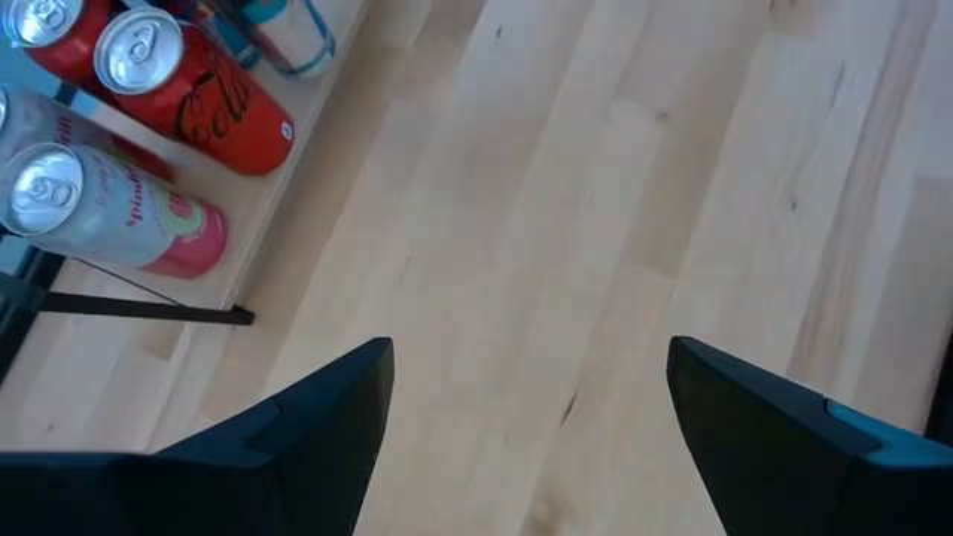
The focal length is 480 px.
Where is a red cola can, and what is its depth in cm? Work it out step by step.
Location: (180, 87)
Edge pixels: (169, 135), (222, 51)
Size in pixels = sqrt((222 - 169)^2 + (135 - 51)^2) = 99 px
Physical size: about 6.2 cm
Distance from the camera = focal length * physical size / size in pixels = 480 * 6.2 / 99 = 30.1 cm
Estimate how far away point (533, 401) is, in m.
0.373
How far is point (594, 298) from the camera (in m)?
0.380
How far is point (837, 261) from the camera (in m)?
0.361
